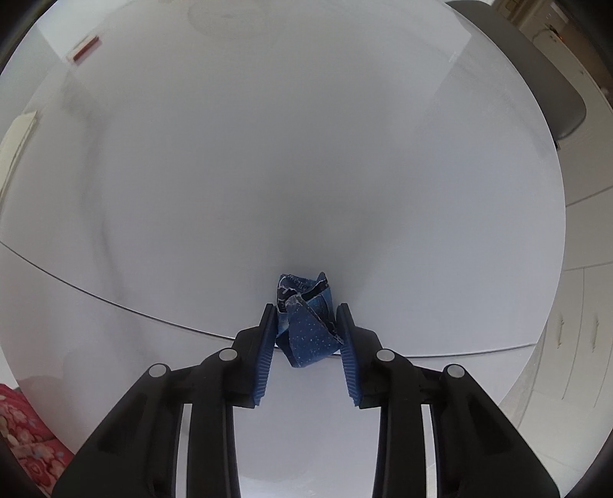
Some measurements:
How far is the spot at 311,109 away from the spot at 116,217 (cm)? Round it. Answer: 17
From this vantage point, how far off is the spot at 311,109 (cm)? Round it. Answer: 15
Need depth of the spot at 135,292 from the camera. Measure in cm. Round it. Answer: 13
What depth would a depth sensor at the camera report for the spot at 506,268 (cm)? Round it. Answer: 14
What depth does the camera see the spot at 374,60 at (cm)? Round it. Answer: 17
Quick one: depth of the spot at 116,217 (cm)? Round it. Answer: 13
